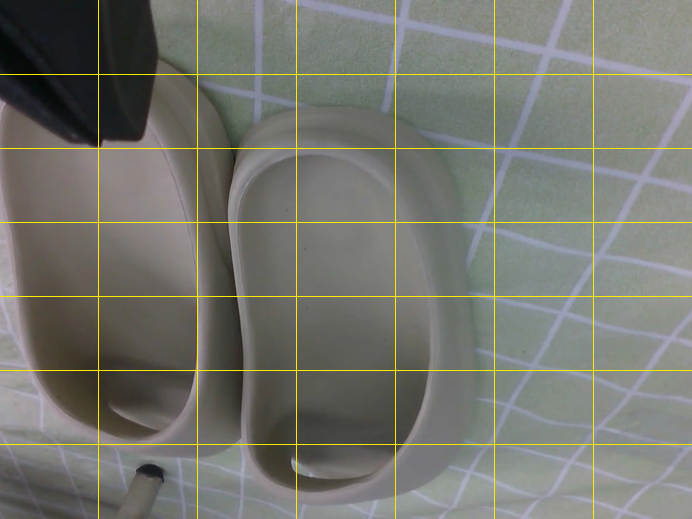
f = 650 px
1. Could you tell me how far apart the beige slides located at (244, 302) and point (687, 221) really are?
They're about 17.4 centimeters apart.
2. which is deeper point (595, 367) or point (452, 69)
Point (595, 367) is further away.
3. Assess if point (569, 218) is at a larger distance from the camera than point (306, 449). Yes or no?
no
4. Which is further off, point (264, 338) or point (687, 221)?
It would be point (264, 338).
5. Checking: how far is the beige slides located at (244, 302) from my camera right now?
Maybe 26.7 centimeters.
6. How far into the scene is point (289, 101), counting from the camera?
The depth is 24.0 centimeters.
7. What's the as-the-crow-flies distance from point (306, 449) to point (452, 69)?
About 23.0 centimeters apart.
